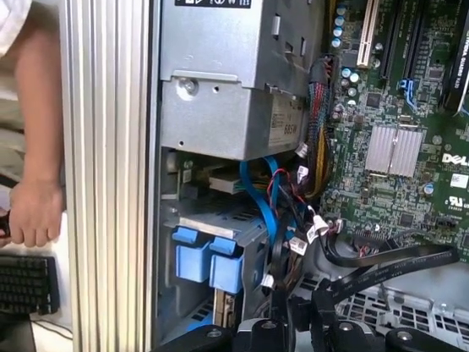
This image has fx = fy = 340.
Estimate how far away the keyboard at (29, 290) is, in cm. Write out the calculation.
Physical size ≈ 12.5 cm
Edges: (29, 255), (29, 313)
Apparent size = 313 - 255 = 58 px
Depth = focal length · physical size / apparent size = 340 · 12.5 / 58 = 73.3 cm
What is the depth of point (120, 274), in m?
0.490
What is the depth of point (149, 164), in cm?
22.4
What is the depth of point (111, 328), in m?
0.523
